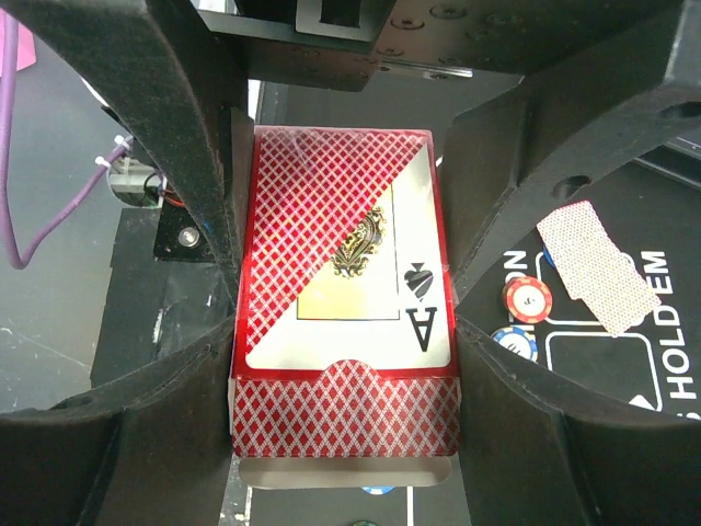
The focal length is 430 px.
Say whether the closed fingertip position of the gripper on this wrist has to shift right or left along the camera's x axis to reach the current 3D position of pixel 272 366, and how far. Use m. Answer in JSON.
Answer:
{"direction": "left", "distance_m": 0.021}

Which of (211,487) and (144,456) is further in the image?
(211,487)

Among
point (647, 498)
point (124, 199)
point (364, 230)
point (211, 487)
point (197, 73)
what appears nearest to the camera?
point (647, 498)

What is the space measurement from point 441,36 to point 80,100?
1.773ft

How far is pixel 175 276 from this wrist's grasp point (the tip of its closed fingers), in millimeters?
316

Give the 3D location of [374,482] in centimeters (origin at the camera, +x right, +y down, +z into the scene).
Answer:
(0.6, 5.9, 11.7)

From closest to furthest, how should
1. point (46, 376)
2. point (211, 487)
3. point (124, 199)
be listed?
1. point (211, 487)
2. point (46, 376)
3. point (124, 199)

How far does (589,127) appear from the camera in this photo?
75mm

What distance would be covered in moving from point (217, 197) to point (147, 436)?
0.056 meters

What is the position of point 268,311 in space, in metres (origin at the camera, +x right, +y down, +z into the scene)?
(-0.024, 0.013, 0.124)

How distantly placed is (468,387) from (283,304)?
5.6 cm

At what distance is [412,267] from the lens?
0.130 metres

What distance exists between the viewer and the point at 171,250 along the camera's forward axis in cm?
42.0

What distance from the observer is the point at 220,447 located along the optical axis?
0.107 m

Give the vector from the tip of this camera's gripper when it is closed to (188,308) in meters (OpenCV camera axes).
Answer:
(-0.152, 0.019, 0.257)

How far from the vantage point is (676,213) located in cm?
42.6

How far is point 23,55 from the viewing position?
0.495m

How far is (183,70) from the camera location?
69 millimetres

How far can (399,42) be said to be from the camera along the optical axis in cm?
8.9

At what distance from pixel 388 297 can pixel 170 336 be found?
32.9cm

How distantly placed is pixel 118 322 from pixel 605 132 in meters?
0.426

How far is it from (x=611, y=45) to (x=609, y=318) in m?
0.387

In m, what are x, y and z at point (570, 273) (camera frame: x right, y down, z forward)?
(0.207, 0.006, 0.404)

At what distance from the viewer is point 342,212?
0.440 ft

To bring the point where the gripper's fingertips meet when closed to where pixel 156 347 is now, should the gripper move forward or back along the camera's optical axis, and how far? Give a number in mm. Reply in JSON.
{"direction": "forward", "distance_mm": 245}

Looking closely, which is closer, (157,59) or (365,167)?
(157,59)
